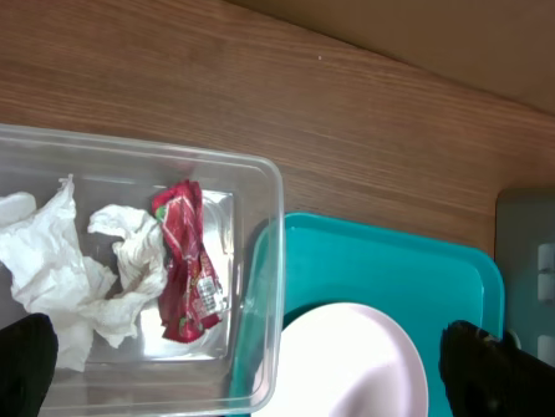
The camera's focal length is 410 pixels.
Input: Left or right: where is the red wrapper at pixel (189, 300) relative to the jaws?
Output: I'm going with left.
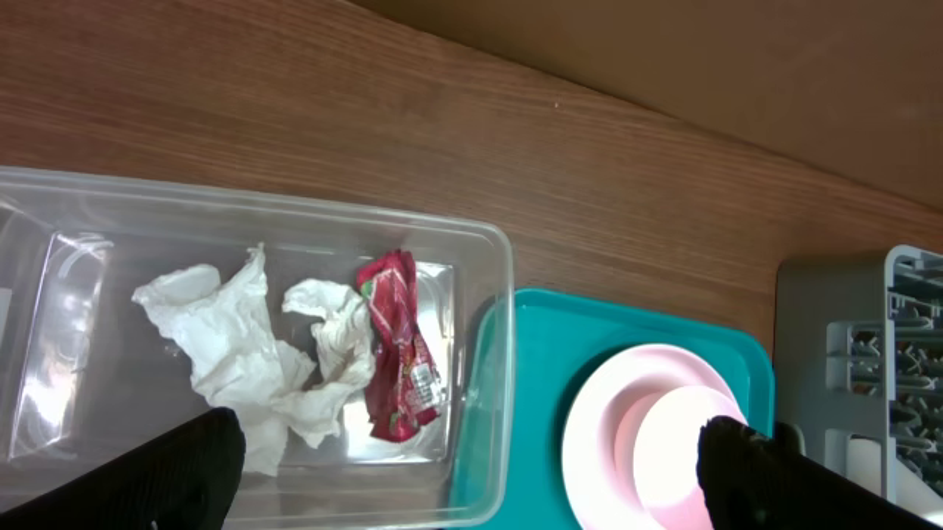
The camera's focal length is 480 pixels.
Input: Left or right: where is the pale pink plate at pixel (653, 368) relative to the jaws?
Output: I'm going with right.
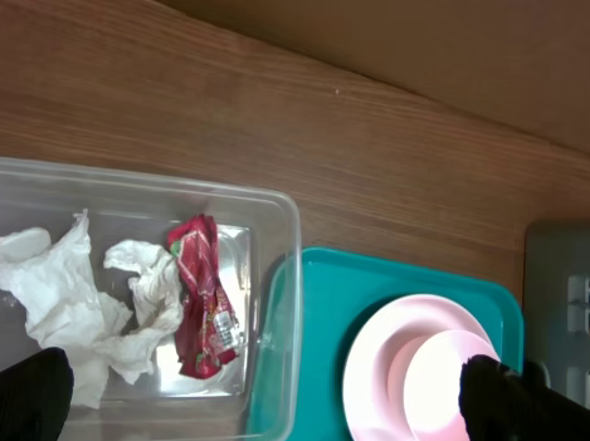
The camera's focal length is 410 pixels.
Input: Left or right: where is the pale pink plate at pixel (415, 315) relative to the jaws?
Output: I'm going with right.
